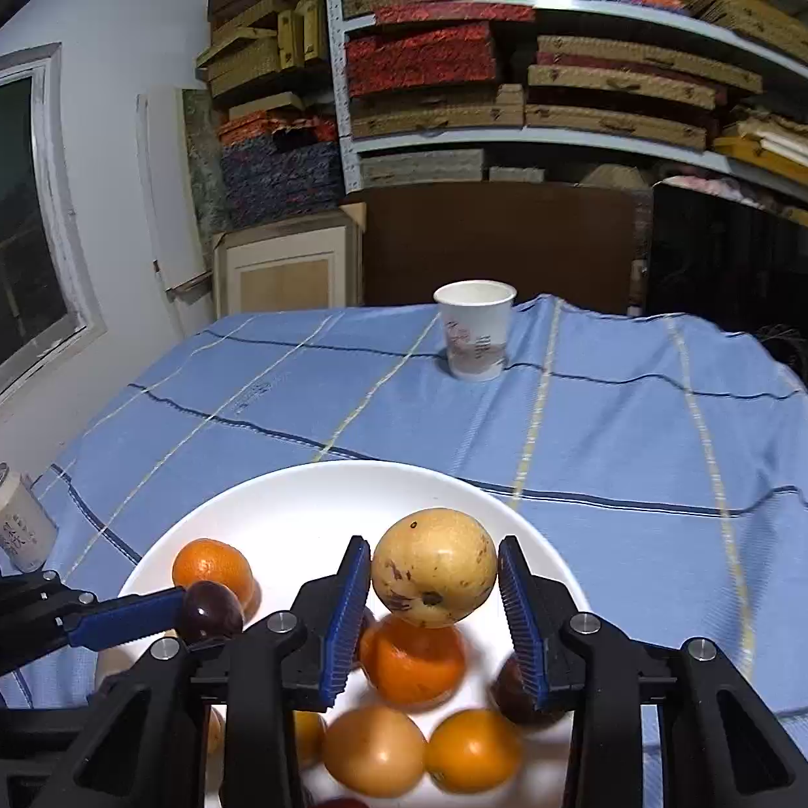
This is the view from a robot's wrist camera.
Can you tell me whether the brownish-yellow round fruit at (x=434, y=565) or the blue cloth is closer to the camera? The brownish-yellow round fruit.
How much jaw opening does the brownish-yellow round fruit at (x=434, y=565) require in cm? ~3.9 centimetres.
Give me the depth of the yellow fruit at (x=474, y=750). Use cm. ~11.4 centimetres.
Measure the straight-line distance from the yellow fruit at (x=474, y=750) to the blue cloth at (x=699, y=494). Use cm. ~23.7 centimetres.
